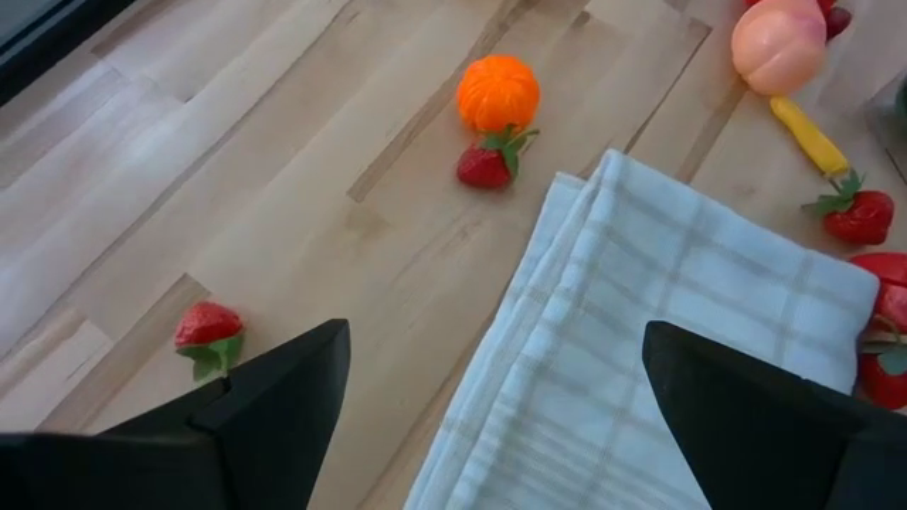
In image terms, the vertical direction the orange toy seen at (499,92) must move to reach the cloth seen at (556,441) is down.
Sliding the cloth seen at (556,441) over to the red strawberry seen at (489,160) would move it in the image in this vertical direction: up.
